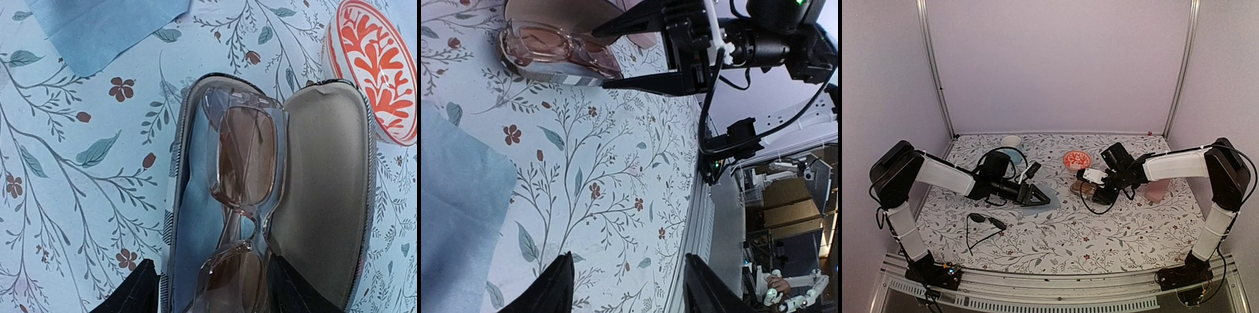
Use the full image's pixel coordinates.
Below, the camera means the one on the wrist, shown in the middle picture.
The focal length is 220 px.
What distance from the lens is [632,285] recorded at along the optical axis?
0.22 m

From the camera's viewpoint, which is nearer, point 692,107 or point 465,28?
point 465,28

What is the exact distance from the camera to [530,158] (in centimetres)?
16.7

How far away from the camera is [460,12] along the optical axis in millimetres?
129

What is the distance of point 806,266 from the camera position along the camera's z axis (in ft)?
7.89

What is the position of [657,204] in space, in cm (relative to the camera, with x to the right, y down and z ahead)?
(4.2, 7.1, 30.1)

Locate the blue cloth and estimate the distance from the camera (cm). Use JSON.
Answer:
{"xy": [454, 215], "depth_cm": 10.6}

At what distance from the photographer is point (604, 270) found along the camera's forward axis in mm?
194

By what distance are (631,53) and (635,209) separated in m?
0.27

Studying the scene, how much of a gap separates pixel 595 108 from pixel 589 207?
11.2 centimetres

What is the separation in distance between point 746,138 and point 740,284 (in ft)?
1.69

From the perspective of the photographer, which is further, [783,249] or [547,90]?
[783,249]

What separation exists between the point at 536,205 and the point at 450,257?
77 mm

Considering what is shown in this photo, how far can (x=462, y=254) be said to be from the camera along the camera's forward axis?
10.3cm

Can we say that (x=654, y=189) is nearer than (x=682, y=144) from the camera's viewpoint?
Yes

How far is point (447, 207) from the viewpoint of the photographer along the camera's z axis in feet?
0.34

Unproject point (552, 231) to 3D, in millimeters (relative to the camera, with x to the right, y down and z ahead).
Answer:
(-60, 63, 163)

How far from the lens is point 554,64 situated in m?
0.17
